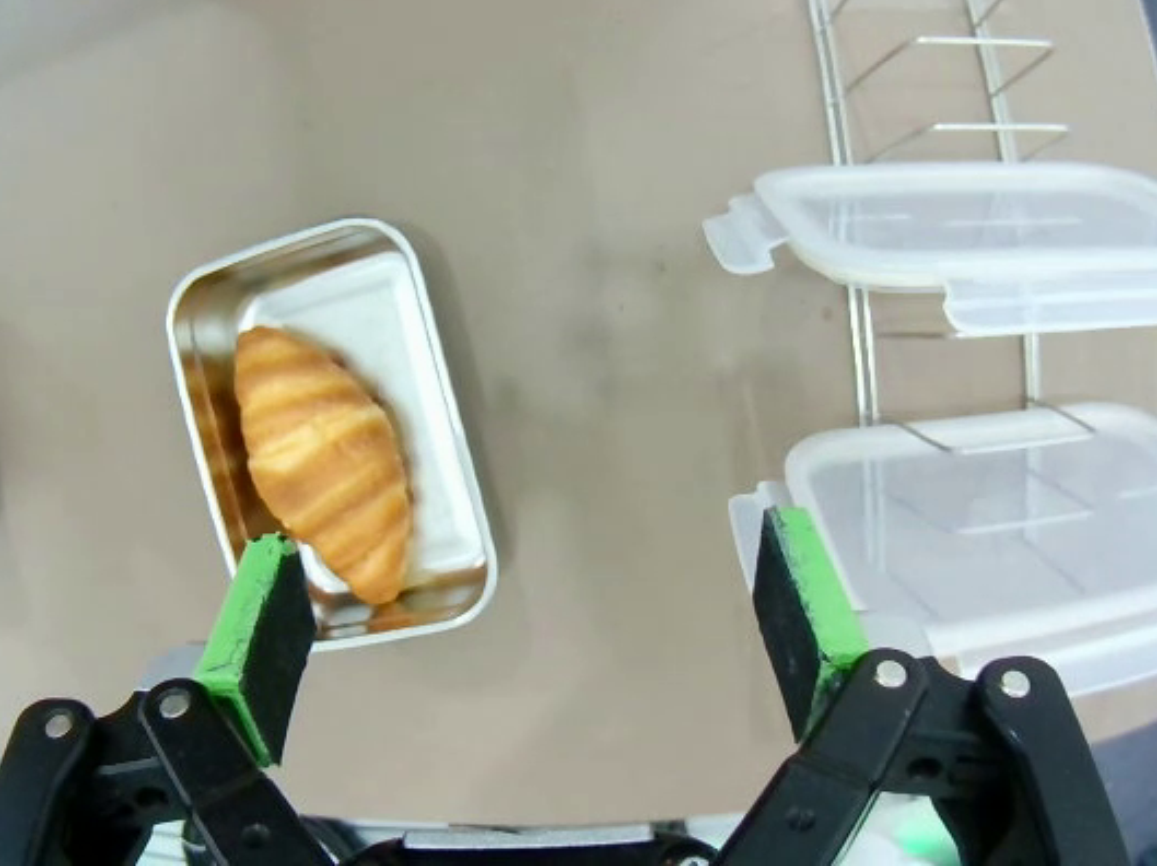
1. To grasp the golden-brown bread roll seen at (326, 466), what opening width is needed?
2.8 inches wide.
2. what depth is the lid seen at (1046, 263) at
Roughly 7.6 inches.
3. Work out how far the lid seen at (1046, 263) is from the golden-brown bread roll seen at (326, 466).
My estimate is 11.5 inches.
